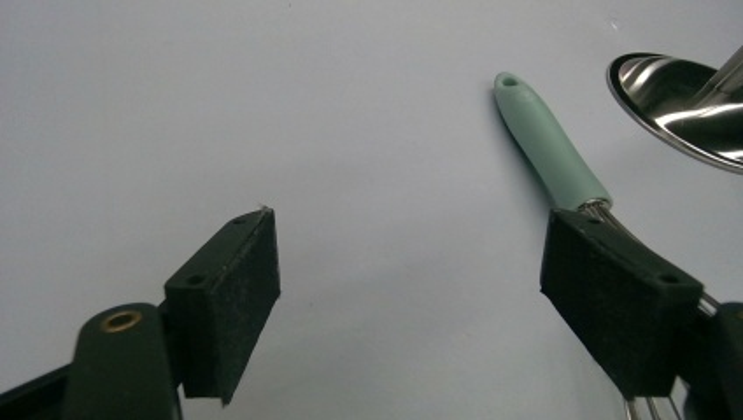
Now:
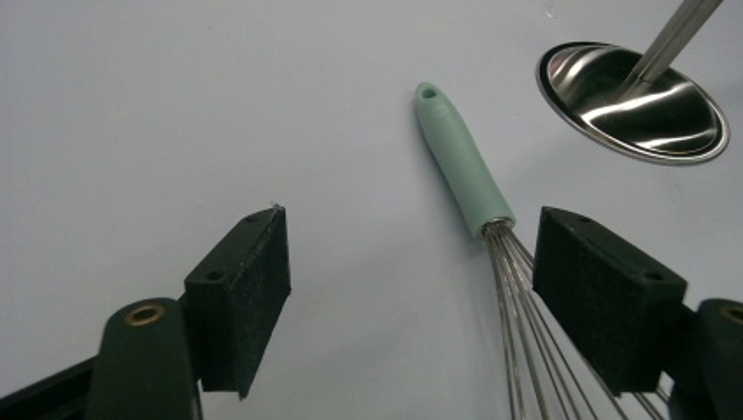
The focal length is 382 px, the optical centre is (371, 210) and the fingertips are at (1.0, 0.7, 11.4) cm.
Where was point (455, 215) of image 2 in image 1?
[543, 197]
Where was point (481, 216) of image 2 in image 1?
[575, 197]
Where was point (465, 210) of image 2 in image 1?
[554, 193]
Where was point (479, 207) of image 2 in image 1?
[571, 189]
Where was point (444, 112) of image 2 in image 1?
[528, 99]
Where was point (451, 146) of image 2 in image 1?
[538, 130]
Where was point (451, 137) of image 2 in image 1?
[538, 122]
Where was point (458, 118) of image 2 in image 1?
[543, 104]
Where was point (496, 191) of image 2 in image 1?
[590, 174]
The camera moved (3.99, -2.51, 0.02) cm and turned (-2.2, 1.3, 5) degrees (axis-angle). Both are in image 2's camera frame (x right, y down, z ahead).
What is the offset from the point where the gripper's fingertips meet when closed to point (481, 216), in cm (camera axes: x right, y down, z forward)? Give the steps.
Same point in image 1: (575, 197)
Lens distortion: small
Corrected for the turn = (575, 197) rotated by (2.2, -1.3, -5) degrees = (562, 165)
Parallax in x = 562 - 481 = 81 px
Pixels from centre = 562 - 371 = 191 px
Depth = (focal length · move right - pixels from centre · move ahead) / parallax = (382 · 3.99 - 191 · 0.02) / 81 = (1524.18 - 3.82) / 81 = 1520.36 / 81 = 18.8 cm
Right of the camera = (x - centre x) · depth / focal length = (481 - 371) · 18.8 / 382 = 5.4 cm
Down from the camera = (y - centre y) · depth / focal length = (216 - 210) · 18.8 / 382 = 0.3 cm
From the fingertips = (right, down, depth) - fingertips = (5.4, 0.3, 18.8) - (1.0, 0.7, 11.4) = (4.4, -0.4, 7.4) cm
If I closed now, would that point be between the fingertips? no
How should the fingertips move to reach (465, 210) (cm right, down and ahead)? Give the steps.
Same point in image 1: (554, 193)
Lens distortion: small
Corrected for the turn = (554, 193) rotated by (2.2, -1.3, -5) degrees = (541, 163)
Parallax in x = 541 - 465 = 76 px
Pixels from centre = 541 - 371 = 170 px
Depth = (focal length · move right - pixels from centre · move ahead) / parallax = (382 · 3.99 - 170 · 0.02) / 76 = (1524.18 - 3.4) / 76 = 1520.78 / 76 = 20.0 cm
Right of the camera = (x - centre x) · depth / focal length = (465 - 371) · 20.0 / 382 = 4.9 cm
Down from the camera = (y - centre y) · depth / focal length = (210 - 210) · 20.0 / 382 = 0.0 cm
From the fingertips = (right, down, depth) - fingertips = (4.9, 0.0, 20.0) - (1.0, 0.7, 11.4) = (3.9, -0.7, 8.6) cm
If I closed now, would that point be between the fingertips? no
